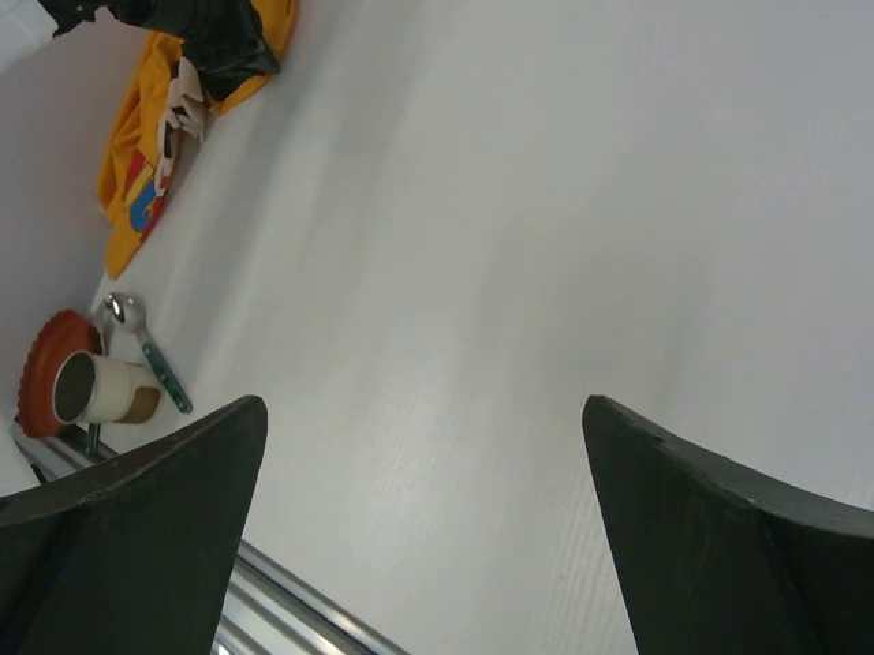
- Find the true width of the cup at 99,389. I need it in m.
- It's about 0.068 m across.
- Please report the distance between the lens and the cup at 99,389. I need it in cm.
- The cup at 99,389 sits about 54.1 cm away.
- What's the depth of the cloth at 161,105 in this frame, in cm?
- I'd estimate 71.5 cm.
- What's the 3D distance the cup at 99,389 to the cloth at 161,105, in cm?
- Approximately 40.5 cm.
